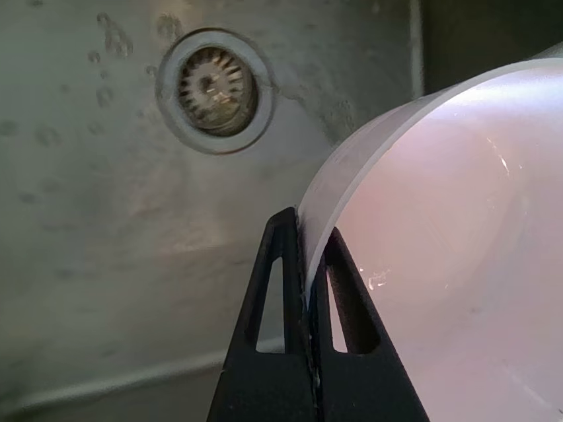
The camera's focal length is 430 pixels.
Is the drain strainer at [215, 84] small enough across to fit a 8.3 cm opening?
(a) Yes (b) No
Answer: (b) No
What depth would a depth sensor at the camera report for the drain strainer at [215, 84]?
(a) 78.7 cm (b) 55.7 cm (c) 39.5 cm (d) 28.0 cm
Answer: (c) 39.5 cm
